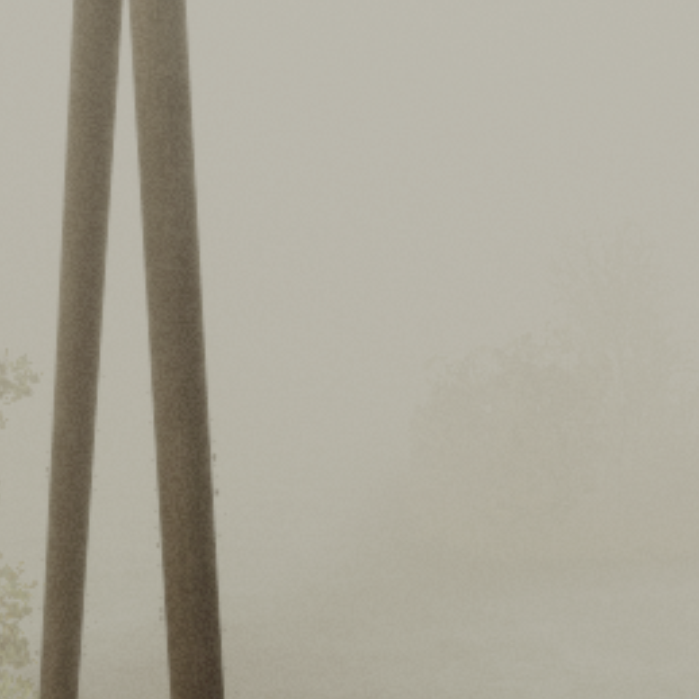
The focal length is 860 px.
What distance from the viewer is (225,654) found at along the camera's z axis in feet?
63.1

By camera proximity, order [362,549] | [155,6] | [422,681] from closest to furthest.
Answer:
[155,6] → [422,681] → [362,549]

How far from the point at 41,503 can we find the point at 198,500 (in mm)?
34002

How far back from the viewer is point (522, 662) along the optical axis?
19.7m

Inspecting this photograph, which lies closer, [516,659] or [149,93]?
[149,93]

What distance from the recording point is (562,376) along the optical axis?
28.2 m

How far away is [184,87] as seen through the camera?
3.68 m

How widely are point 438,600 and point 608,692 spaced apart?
19.9ft

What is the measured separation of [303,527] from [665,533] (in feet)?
39.9

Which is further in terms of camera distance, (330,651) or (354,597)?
(354,597)

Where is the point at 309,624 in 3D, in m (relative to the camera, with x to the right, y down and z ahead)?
(-1.06, 7.16, 21.36)

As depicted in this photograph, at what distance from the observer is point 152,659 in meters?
18.8

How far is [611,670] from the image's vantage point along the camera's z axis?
1950 centimetres

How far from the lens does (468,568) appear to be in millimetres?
26565

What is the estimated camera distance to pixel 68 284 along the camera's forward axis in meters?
4.35

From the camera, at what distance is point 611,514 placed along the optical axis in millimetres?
32262

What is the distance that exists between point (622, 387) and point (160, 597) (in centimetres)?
2043

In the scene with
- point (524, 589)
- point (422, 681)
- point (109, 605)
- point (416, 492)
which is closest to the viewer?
point (422, 681)

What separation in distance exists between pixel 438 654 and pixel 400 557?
772 centimetres

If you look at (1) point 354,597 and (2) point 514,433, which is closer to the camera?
(1) point 354,597

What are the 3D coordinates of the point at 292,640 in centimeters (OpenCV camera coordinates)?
(-140, 721, 2023)

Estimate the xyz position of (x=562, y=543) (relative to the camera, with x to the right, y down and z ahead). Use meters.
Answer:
(6.69, 6.40, 27.81)

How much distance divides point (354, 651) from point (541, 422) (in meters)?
13.0
